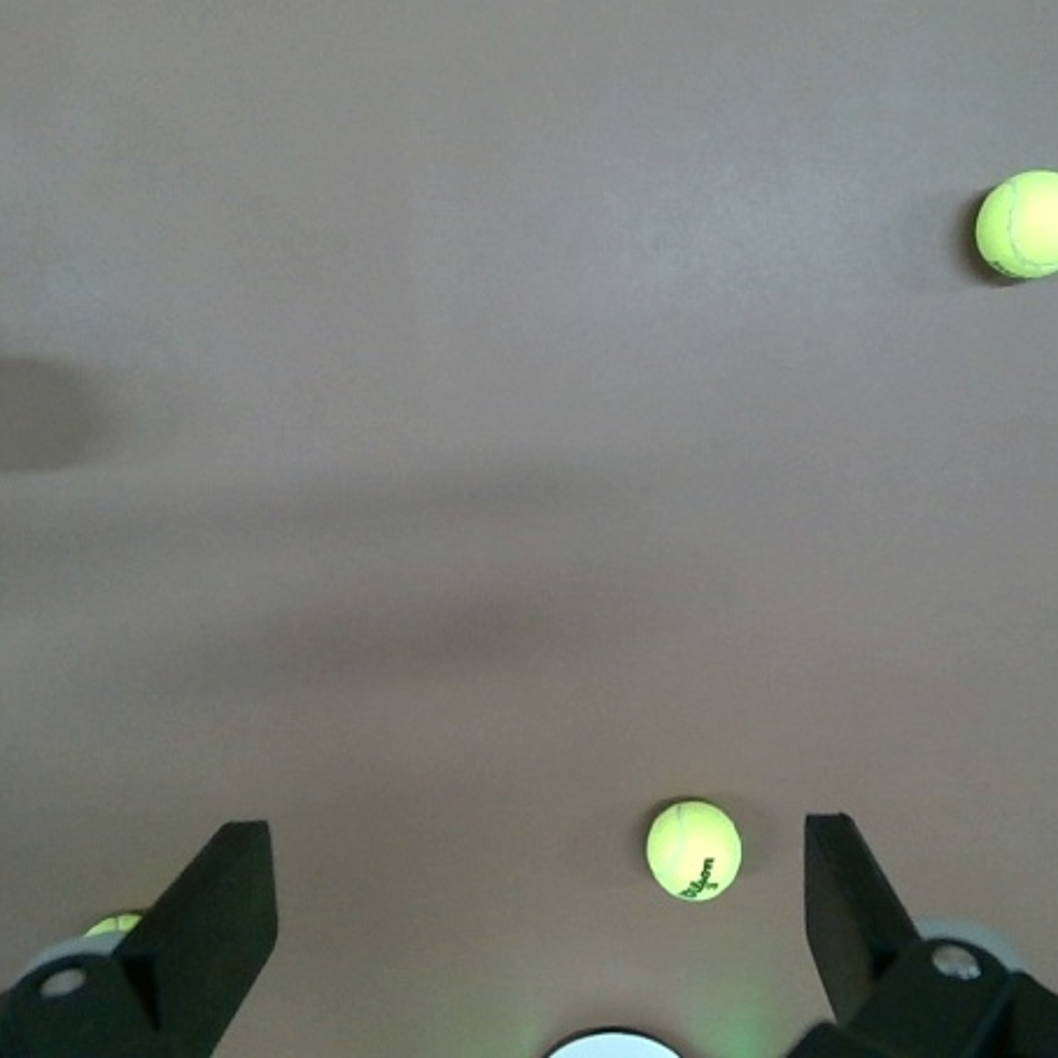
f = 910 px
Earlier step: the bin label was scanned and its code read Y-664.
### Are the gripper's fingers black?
Yes, they are black.

### Find the true width of the tennis ball at (690,849).
About 0.071m

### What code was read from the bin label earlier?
Y-664

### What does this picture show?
A plain grey-brown surface with yellow-green tennis balls on it, a pale rounded object partly in view at the bottom edge, and two black gripper fingers in the lower corners.

